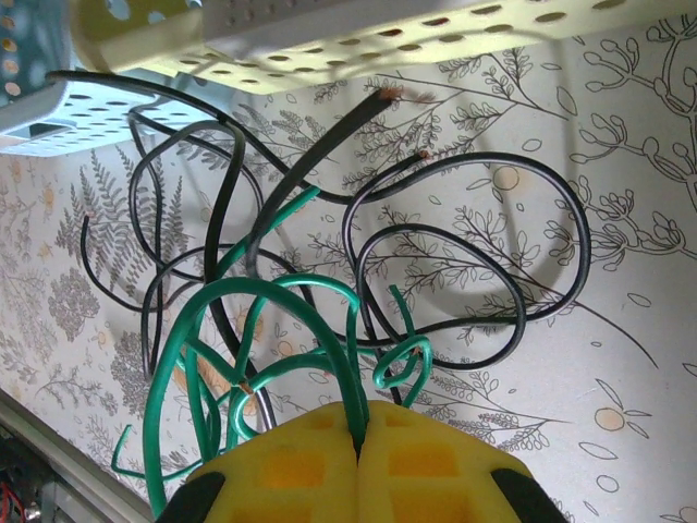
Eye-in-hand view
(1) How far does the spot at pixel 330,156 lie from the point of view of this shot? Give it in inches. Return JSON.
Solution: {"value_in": 7.5}
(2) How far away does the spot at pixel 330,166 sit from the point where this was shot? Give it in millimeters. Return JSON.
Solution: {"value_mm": 191}
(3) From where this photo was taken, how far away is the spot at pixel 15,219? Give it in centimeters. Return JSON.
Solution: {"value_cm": 35.9}
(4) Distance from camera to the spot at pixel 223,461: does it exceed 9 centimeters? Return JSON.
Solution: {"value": false}
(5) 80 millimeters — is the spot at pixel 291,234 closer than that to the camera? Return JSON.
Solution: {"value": false}
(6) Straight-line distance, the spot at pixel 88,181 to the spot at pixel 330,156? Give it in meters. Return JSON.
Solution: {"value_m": 0.205}
